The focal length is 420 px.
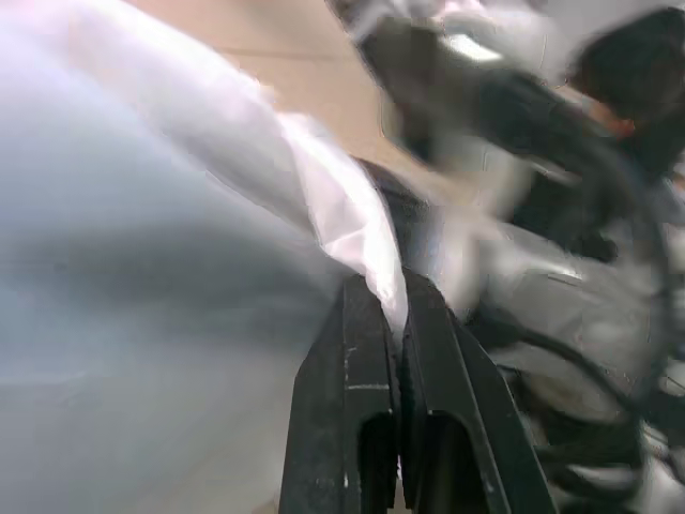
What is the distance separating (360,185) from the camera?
8.3cm

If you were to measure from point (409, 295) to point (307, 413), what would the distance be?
1.06 inches

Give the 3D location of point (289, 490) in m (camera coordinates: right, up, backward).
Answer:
(-0.007, -0.029, -0.053)

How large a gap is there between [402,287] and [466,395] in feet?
0.073

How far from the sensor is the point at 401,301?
0.242ft

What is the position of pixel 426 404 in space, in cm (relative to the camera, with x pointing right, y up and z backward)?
(1.1, -2.0, -5.8)

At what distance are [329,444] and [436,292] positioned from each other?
3.3 centimetres

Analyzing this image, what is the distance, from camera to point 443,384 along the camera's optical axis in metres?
0.060

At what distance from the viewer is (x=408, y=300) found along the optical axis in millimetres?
74

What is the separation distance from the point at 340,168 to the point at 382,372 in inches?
1.63

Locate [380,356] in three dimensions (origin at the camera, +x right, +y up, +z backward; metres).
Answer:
(0.006, -0.015, -0.066)

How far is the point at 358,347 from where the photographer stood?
6.7 centimetres

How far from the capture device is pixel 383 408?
5.8 cm

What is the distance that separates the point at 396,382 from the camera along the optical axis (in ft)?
0.212

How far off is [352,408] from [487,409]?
1.9 cm

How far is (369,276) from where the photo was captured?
0.077m

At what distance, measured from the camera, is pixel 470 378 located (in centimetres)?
6.2
